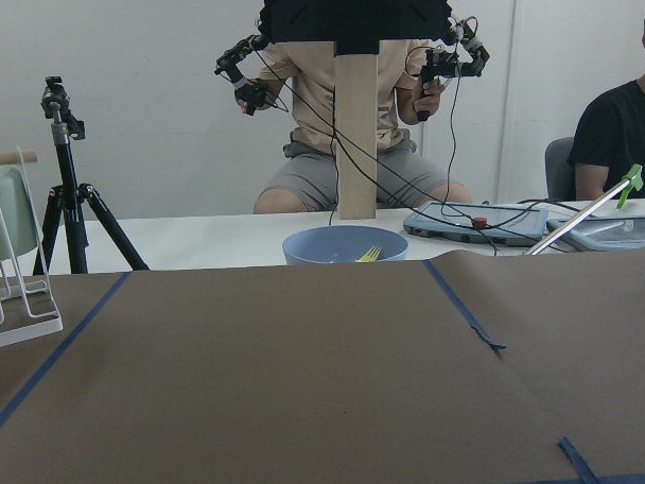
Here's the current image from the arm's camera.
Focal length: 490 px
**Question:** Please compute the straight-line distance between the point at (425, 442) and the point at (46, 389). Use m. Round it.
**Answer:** approximately 0.31 meters

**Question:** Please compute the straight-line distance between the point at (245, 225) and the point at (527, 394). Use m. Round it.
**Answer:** approximately 0.92 meters

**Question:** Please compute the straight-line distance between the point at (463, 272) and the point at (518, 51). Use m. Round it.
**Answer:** approximately 2.17 meters

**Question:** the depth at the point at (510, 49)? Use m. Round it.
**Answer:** approximately 2.40 meters

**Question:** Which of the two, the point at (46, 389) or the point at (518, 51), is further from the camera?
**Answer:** the point at (518, 51)

